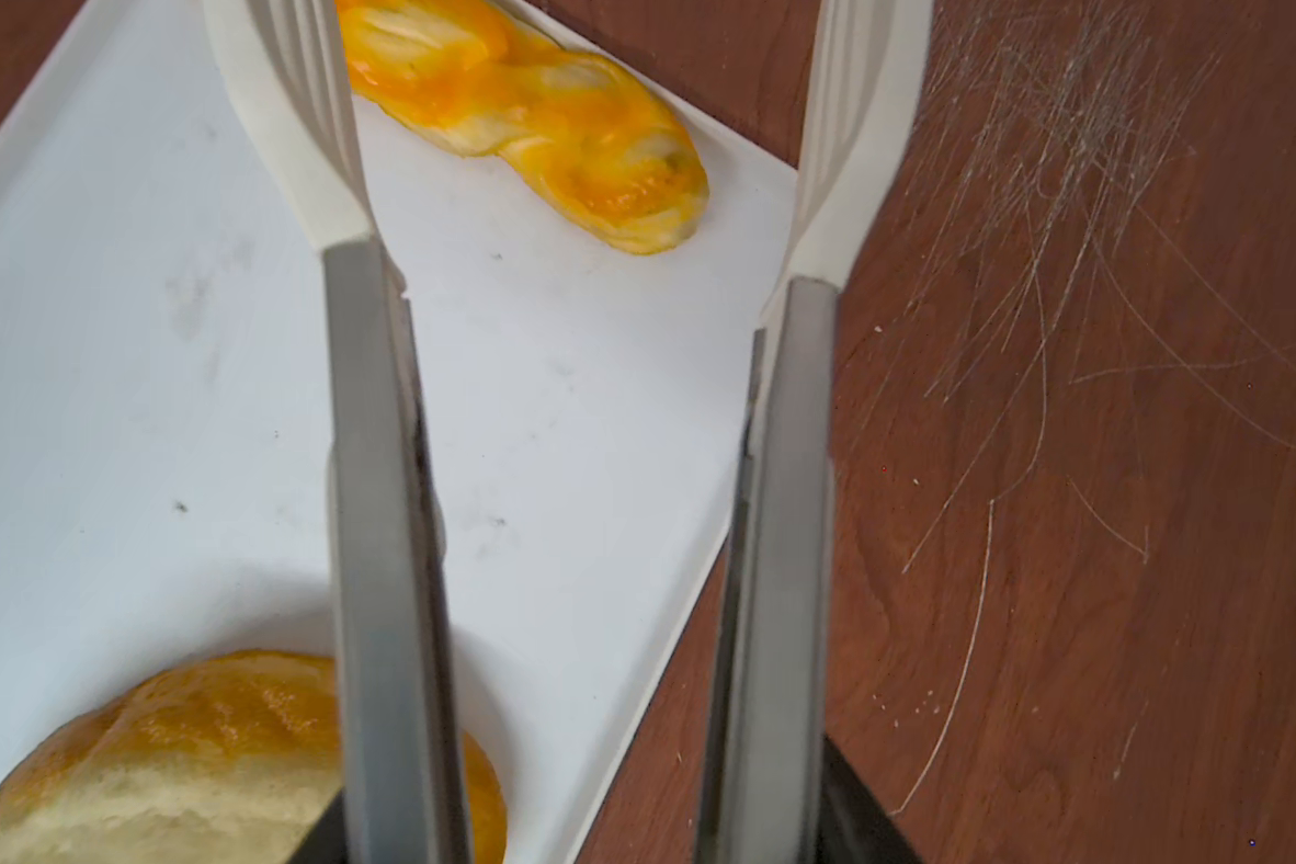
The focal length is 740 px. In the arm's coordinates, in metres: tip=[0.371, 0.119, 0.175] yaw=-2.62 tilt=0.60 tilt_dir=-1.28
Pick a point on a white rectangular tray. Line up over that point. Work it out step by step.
White rectangular tray: at (38, 507)
Where the gripper would land: (538, 580)
Gap right in the picture ~ -0.159 m
Gap up in the picture ~ 0.023 m
Picture right, in the arm's axes = (cos(yaw), sin(yaw)) = (cos(-2.62), sin(-2.62)) = (-0.867, -0.498)
Picture up, in the arm's axes = (-sin(yaw), cos(yaw)) = (0.498, -0.867)
Move = gap right * picture right + gap up * picture up = -0.159 * (-0.867, -0.498) + 0.023 * (0.498, -0.867) = (0.149, 0.059) m
Target = tip + move = (0.371, 0.119) + (0.149, 0.059) = (0.520, 0.178) m
Distance to move = sqrt(0.149**2 + 0.059**2) = 0.160 m
Lined up already (within 0.02 m)? 0.160 >= 0.02, so no
